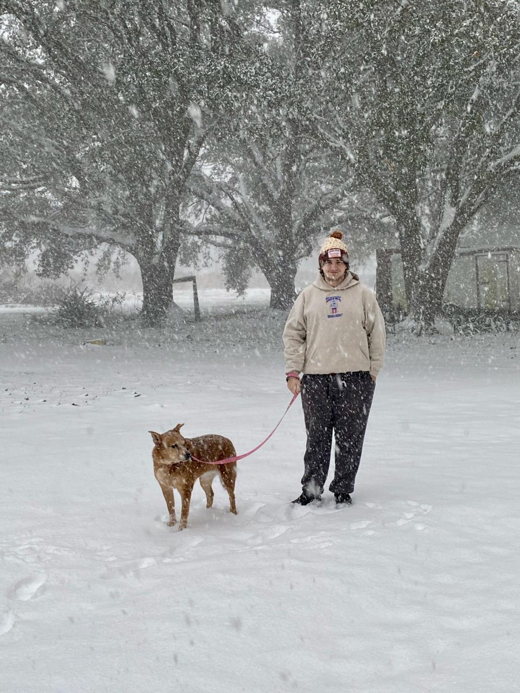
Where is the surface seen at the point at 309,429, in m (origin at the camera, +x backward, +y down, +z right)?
(-5.32, 0.68, 0.41)

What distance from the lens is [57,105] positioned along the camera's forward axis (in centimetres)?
2294

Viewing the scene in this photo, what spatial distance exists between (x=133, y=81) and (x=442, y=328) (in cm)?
1262

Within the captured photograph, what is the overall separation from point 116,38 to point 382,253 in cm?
1482

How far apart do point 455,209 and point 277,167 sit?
31.7 ft

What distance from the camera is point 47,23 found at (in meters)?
21.7

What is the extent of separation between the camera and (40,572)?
416 centimetres

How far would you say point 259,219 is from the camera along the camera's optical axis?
96.5 feet

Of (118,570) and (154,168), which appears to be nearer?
(118,570)

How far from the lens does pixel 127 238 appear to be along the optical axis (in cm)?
2730

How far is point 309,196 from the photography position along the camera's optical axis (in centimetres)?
3284

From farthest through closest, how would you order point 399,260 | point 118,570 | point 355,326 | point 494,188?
point 399,260, point 494,188, point 355,326, point 118,570

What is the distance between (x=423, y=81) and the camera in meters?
17.5

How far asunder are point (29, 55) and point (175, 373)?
1554cm

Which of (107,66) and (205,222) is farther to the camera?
(205,222)

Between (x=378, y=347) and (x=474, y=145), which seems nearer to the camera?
(x=378, y=347)

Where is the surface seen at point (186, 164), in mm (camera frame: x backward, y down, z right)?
(-24156, -6794, -2724)

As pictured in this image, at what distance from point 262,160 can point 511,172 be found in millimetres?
10582

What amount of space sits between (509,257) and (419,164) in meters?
10.8

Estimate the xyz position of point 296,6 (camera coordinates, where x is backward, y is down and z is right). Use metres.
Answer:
(-22.23, -11.68, 1.24)

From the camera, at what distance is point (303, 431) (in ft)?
28.6

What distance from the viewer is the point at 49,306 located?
161ft

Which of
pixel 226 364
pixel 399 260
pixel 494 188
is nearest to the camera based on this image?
pixel 226 364
